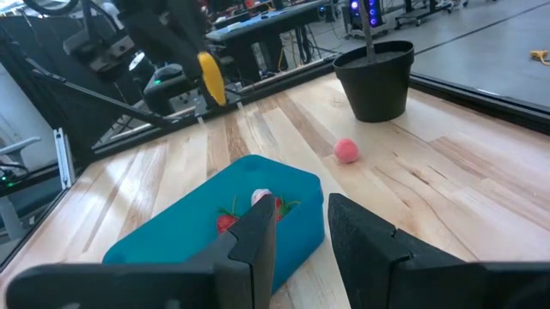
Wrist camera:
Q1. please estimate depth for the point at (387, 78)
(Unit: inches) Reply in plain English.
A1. About 15.7 inches from the camera.

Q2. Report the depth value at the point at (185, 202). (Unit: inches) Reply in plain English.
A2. It's 11.7 inches away.

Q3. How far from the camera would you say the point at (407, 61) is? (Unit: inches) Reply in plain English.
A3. It's 15.7 inches away.

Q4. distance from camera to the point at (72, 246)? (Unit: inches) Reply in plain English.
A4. Close to 16.1 inches.

